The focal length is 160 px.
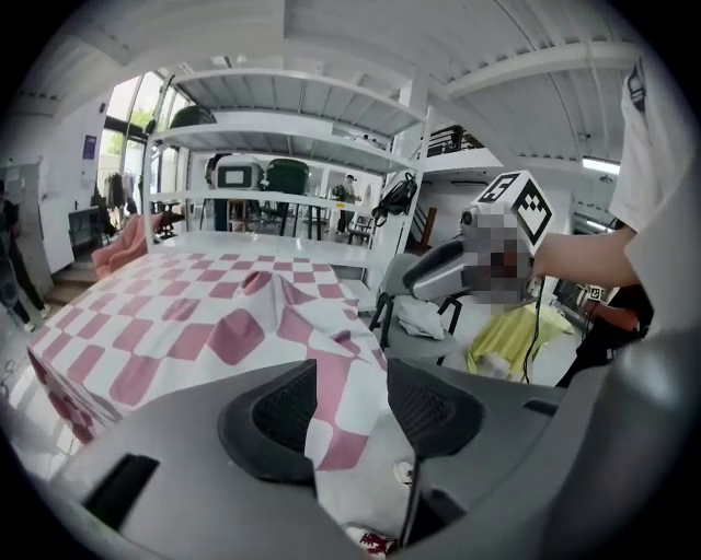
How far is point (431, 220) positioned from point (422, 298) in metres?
4.57

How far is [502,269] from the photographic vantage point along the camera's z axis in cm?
13.1

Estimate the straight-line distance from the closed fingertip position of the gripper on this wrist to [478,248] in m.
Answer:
0.17

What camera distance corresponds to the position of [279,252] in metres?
1.14

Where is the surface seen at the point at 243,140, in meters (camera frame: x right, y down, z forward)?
(-0.800, -1.039, 0.894)

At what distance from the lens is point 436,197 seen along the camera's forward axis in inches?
185.00

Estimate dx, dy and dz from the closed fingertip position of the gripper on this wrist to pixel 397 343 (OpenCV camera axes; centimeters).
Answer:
(22.0, 26.9, 65.0)

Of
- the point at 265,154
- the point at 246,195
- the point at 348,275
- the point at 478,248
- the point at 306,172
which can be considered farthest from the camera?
the point at 348,275

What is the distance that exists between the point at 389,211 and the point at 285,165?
81.1 cm

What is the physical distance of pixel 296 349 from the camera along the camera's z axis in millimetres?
227

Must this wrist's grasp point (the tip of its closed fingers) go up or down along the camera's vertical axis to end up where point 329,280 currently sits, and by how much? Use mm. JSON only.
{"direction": "up", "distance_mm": 46}

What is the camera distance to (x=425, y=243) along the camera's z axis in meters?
4.22

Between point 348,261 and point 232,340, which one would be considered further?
point 348,261

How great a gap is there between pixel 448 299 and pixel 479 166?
12.571ft

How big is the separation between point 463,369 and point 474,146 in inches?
195.88

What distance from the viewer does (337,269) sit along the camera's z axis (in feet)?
6.59

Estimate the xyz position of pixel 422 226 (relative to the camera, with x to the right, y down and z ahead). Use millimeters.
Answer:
(2101, -1507, 4496)

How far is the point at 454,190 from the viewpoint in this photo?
4.10 m

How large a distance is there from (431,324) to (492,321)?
734 mm

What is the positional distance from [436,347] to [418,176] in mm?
1223

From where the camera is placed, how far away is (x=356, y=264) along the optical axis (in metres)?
1.33

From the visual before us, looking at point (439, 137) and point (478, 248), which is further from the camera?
point (439, 137)

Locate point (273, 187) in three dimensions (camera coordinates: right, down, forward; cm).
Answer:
(-50.5, -59.8, 94.9)

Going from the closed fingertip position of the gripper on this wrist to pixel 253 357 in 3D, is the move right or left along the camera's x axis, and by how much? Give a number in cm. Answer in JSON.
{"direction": "left", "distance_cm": 14.2}

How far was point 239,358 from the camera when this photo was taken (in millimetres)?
185

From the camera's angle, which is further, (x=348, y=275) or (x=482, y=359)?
(x=348, y=275)

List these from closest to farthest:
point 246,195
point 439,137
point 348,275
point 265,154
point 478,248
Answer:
point 478,248
point 246,195
point 265,154
point 348,275
point 439,137
